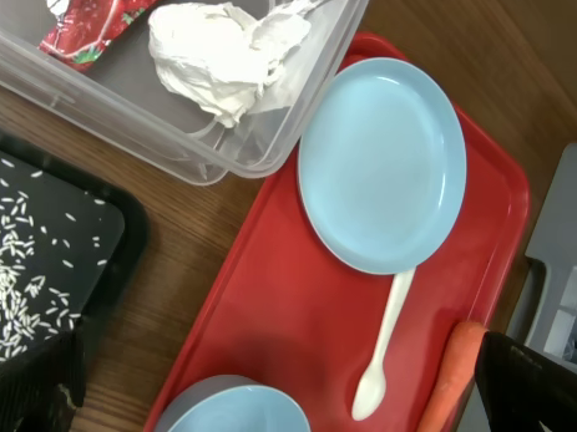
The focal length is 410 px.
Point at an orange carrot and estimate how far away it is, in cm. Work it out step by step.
Pixel: (455, 371)
Endpoints: (439, 374), (467, 384)
Apparent span = √((467 − 439)² + (384 − 374)²) = 30 px
Real span ≈ 2.8 cm
Distance = focal length × real span / apparent span = 410 × 2.8 / 30 = 38.3 cm
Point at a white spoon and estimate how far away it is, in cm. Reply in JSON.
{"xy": [370, 394], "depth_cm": 36.6}
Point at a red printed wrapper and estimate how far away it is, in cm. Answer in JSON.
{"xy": [106, 4], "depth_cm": 24.6}
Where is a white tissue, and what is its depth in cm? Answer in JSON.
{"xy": [221, 50], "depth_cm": 24.0}
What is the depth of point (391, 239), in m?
0.372
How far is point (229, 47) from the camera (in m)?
0.241
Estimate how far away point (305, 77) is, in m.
0.224
